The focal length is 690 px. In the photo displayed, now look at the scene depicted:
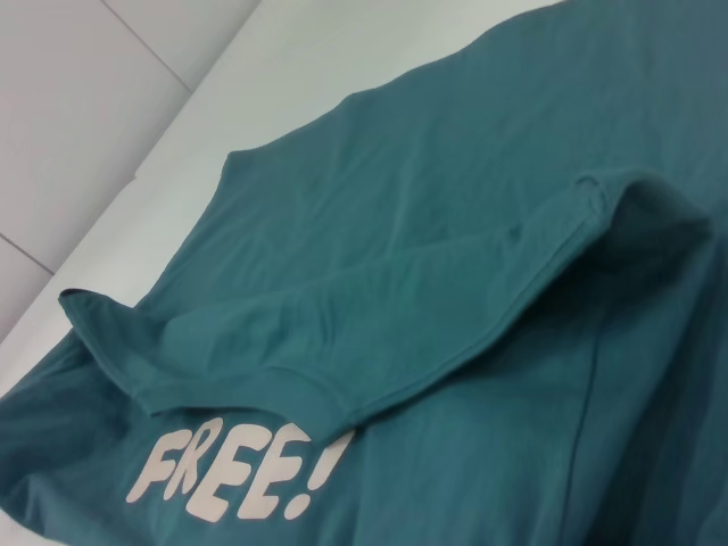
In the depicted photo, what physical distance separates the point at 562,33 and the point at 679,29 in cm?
9.3

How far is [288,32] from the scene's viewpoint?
0.98 metres

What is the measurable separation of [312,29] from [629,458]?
77.7 cm

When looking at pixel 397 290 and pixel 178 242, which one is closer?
pixel 397 290

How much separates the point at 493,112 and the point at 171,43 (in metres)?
0.88

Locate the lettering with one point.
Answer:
(234, 472)

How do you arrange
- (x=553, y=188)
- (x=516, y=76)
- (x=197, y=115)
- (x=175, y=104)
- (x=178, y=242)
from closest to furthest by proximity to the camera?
(x=553, y=188), (x=516, y=76), (x=178, y=242), (x=197, y=115), (x=175, y=104)

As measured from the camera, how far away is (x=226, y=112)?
919 millimetres

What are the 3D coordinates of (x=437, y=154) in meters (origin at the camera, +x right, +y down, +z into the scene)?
(0.044, -0.080, 0.458)

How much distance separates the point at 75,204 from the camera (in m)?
1.03

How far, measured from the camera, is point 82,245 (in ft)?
3.19

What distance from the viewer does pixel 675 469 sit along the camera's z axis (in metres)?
0.24

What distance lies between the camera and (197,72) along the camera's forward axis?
1.20 metres

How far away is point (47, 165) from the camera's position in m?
1.01

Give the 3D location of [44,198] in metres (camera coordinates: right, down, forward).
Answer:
(-0.469, -0.111, 1.004)

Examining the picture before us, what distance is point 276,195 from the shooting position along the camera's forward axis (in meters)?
0.60

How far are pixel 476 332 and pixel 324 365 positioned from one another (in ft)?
0.32

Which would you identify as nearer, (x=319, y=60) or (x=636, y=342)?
(x=636, y=342)
